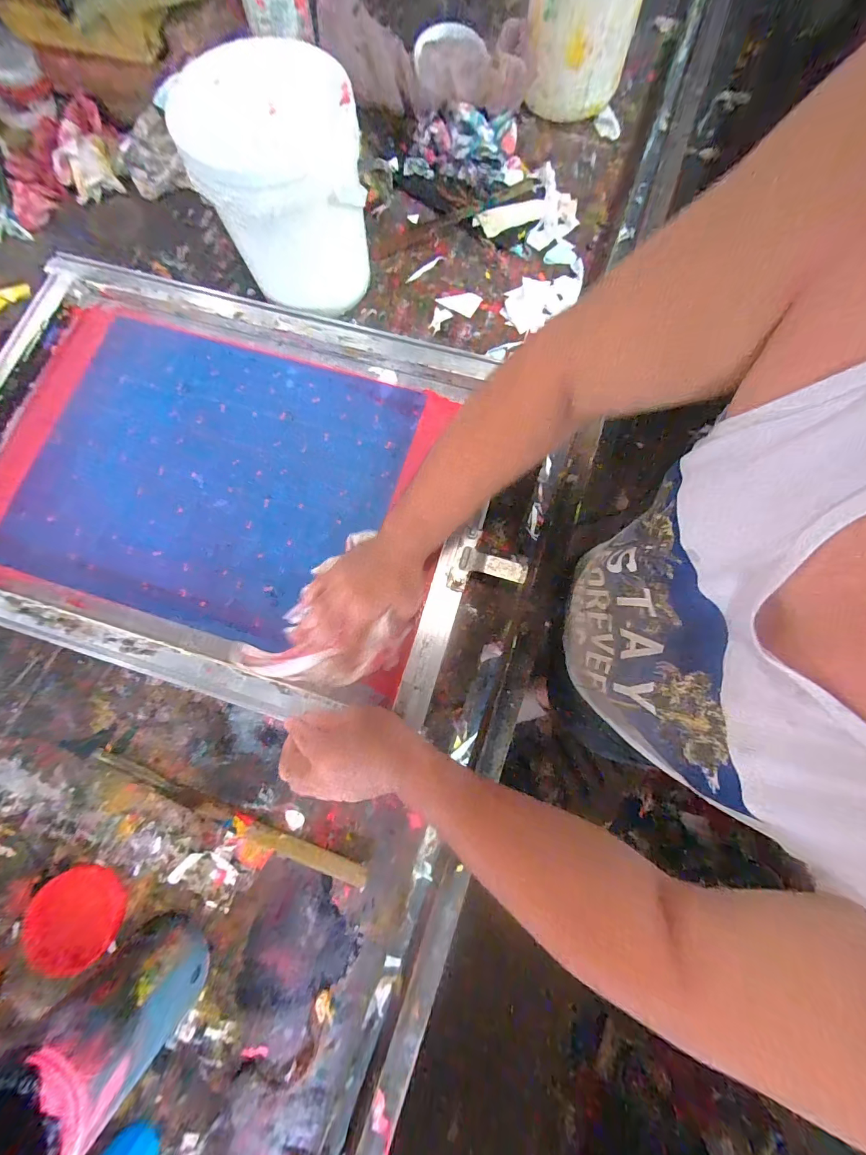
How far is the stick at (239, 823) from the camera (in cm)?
43.4
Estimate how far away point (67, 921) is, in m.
0.40
